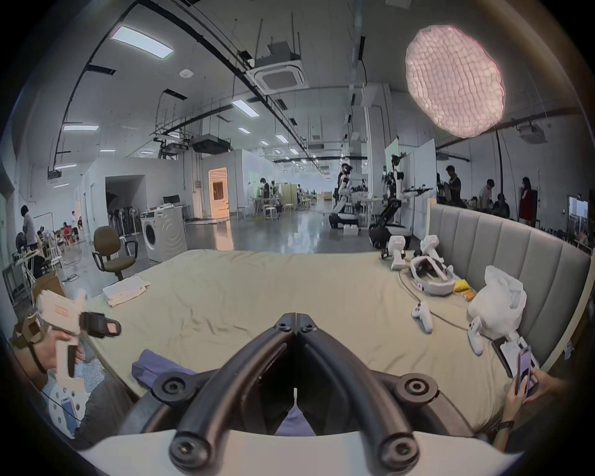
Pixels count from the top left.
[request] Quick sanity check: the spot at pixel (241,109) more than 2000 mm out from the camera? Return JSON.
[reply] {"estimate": true}
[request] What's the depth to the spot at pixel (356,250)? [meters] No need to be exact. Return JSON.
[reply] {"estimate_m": 2.63}
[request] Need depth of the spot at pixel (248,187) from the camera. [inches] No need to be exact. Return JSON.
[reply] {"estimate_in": 285}
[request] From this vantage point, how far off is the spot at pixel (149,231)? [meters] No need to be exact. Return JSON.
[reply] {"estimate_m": 2.15}
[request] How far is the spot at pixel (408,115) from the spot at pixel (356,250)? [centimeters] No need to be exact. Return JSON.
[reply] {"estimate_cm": 725}
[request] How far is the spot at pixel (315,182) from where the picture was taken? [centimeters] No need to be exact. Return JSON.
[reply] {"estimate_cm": 747}
